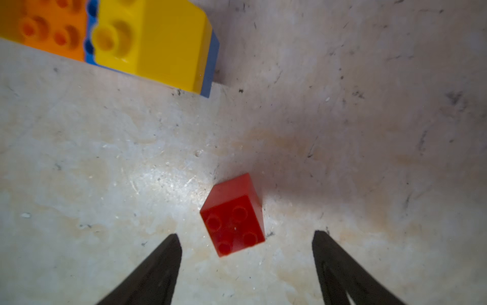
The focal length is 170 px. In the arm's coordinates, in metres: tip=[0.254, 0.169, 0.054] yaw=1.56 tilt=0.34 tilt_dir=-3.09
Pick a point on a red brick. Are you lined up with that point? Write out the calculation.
Red brick: at (232, 215)
Going straight down, the gripper lands at: (246, 239)
Gap right in the image ≈ -0.008 m
Gap up in the image ≈ 0.014 m
Image right, in the arm's axes = (cos(yaw), sin(yaw)) = (cos(1.56), sin(1.56)) = (0.011, 1.000)
Image up, in the arm's axes = (-sin(yaw), cos(yaw)) = (-1.000, 0.011)
Move = gap right × image right + gap up × image up = -0.008 × (0.011, 1.000) + 0.014 × (-1.000, 0.011) = (-0.014, -0.008) m
New position = tip + move = (0.254, 0.169) + (-0.014, -0.008) = (0.240, 0.161) m
Length of the move = √((-0.014)² + (-0.008)²) = 0.016 m
Lined up (within 0.02 m)? 0.016 < 0.02, so yes
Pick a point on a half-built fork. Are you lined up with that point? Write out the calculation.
Half-built fork: at (147, 40)
Going straight down, the gripper lands at: (246, 239)
Gap right in the image ≈ -0.037 m
Gap up in the image ≈ 0.092 m
Image right, in the arm's axes = (cos(yaw), sin(yaw)) = (cos(1.56), sin(1.56)) = (0.011, 1.000)
Image up, in the arm's axes = (-sin(yaw), cos(yaw)) = (-1.000, 0.011)
Move = gap right × image right + gap up × image up = -0.037 × (0.011, 1.000) + 0.092 × (-1.000, 0.011) = (-0.092, -0.036) m
New position = tip + move = (0.254, 0.169) + (-0.092, -0.036) = (0.162, 0.133) m
Length of the move = √((-0.092)² + (-0.036)²) = 0.099 m
Lined up (within 0.02 m)? 0.099 ≥ 0.02, so no
